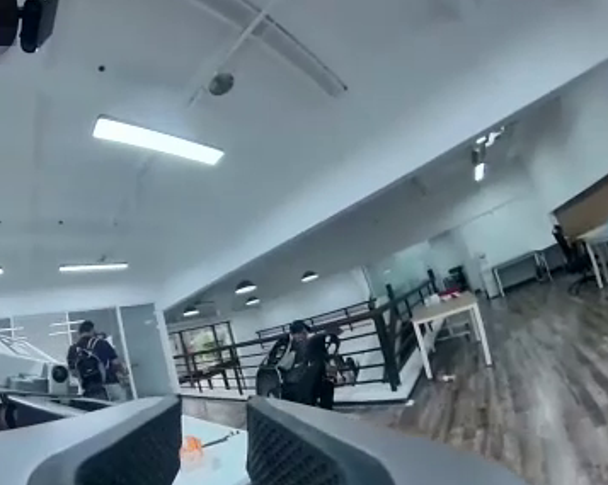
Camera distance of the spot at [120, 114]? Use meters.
2.17

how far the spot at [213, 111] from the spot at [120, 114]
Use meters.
1.09

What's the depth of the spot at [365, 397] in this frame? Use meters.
2.76

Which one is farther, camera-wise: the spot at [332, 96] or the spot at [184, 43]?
spot at [332, 96]

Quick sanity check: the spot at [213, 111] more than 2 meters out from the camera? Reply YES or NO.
YES.

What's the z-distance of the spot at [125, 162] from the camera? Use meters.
2.78

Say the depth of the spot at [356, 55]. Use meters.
2.62

